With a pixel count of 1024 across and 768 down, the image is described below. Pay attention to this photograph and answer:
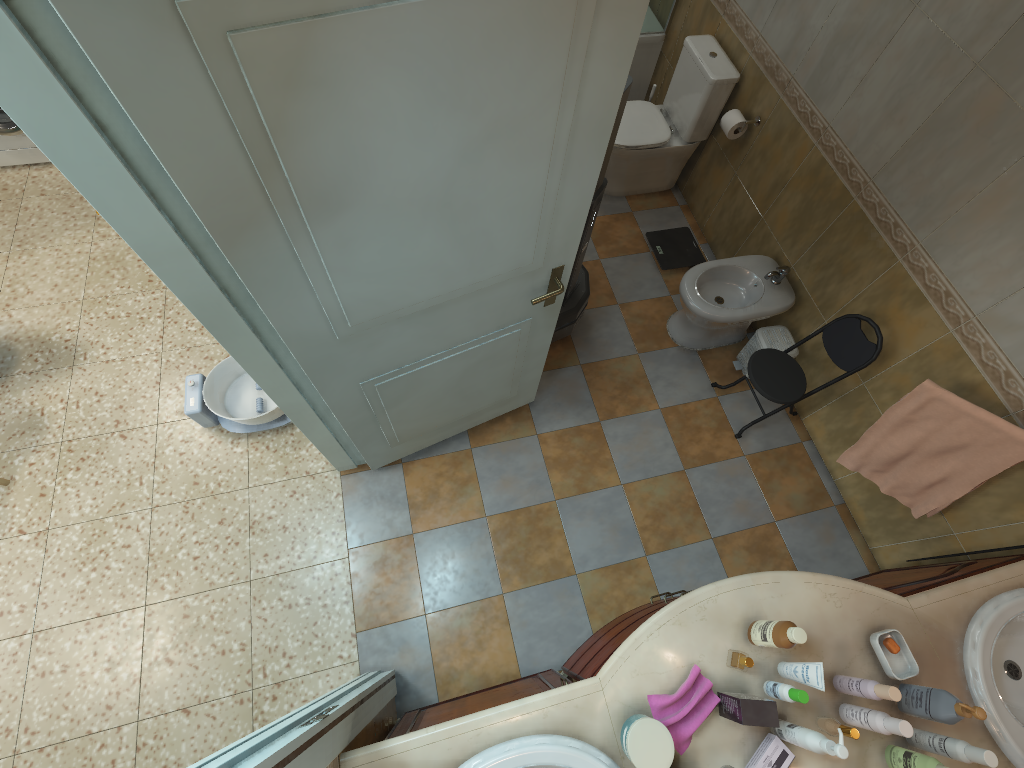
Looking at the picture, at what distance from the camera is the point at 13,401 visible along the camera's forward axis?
7.426 feet

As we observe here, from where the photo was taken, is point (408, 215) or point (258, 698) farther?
point (258, 698)

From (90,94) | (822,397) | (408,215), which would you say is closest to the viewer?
(90,94)

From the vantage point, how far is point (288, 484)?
7.194 feet

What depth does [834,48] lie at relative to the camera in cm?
197.6

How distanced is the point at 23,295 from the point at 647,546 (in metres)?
3.399

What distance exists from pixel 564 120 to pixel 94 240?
9.794 feet

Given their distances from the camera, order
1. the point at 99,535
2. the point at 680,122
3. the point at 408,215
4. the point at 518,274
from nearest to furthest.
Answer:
the point at 408,215 < the point at 518,274 < the point at 99,535 < the point at 680,122

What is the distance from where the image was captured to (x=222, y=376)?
2.268 metres

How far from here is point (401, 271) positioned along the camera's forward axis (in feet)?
3.774

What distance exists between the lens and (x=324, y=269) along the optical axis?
1.038 metres

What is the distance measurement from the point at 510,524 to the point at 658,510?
70.3cm

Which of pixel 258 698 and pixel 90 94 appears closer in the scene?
pixel 90 94

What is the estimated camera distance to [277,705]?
6.017ft

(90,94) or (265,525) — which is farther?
(265,525)

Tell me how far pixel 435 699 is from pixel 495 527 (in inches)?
27.26

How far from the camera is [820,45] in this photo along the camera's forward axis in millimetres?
2034

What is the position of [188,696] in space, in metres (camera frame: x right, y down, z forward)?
(-1.227, 1.185, 1.825)

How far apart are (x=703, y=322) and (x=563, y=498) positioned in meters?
1.113

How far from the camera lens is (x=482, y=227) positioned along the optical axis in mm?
1150

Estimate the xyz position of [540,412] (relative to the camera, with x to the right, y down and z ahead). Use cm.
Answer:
(14.5, 14.5, 244.1)

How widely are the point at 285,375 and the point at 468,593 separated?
1228 mm

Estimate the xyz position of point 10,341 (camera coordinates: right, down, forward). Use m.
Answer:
(-2.493, -0.211, 2.392)
